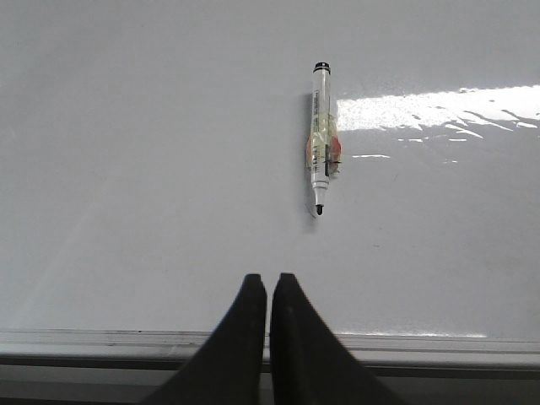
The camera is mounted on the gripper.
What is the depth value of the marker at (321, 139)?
about 0.34 metres

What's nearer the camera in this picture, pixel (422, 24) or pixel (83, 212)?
pixel (83, 212)

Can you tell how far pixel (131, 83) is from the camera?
about 0.41 metres

